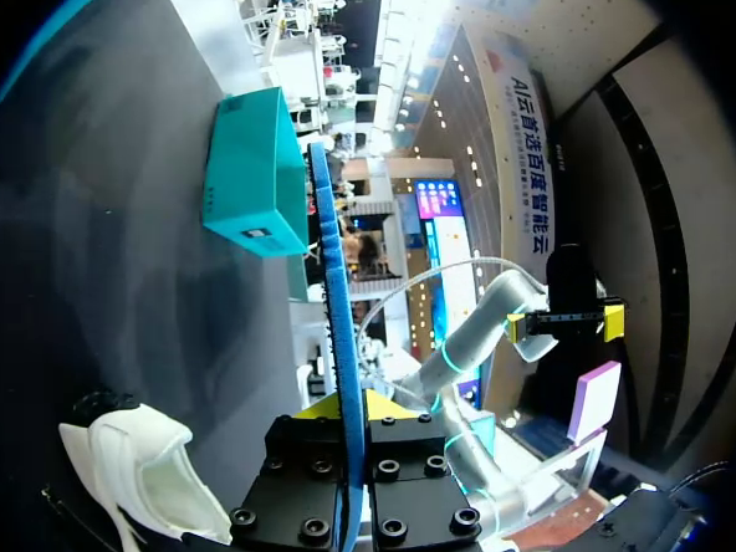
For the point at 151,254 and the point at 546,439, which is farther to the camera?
the point at 546,439

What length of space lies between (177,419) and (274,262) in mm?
655

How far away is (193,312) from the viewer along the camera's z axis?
34.1 centimetres

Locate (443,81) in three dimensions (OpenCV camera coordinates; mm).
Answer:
(2100, -5383, 5582)

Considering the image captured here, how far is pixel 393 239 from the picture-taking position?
23.595 feet

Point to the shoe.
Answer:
(139,476)

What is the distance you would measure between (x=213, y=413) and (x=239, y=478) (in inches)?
6.08

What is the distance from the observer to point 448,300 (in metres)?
6.863

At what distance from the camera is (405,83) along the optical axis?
17.743ft

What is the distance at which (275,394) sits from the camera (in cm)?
68.0

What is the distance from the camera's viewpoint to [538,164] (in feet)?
15.554

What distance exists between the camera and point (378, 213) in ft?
23.162

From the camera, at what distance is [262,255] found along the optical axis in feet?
2.256

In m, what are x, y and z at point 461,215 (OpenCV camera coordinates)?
(2.728, -1.770, 7.194)

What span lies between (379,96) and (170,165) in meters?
6.995

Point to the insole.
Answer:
(340, 346)

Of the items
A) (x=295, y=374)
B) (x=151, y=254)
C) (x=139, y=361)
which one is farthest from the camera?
(x=295, y=374)

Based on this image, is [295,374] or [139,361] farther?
[295,374]

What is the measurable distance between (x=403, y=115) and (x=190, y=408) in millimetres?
7869
